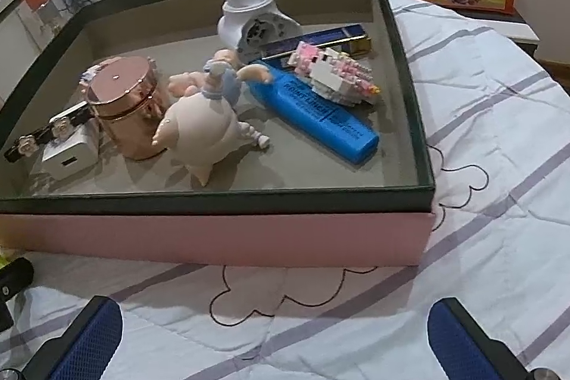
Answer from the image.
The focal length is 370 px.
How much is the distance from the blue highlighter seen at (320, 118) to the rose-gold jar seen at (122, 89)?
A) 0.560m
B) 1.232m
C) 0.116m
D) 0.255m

C)

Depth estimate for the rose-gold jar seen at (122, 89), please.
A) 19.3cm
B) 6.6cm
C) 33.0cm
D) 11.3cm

A)

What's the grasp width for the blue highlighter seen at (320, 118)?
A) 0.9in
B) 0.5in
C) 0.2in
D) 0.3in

A)

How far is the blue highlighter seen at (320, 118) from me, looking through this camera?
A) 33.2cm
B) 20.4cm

B)

